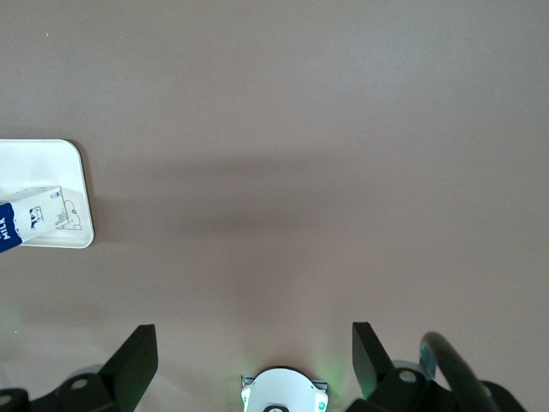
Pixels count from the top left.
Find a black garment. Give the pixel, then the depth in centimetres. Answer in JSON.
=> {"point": null, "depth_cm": null}
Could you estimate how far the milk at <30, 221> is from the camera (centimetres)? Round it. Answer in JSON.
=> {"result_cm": 58}
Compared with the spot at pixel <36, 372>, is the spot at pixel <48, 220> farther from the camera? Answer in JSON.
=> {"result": false}
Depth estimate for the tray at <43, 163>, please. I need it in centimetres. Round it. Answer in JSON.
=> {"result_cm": 64}
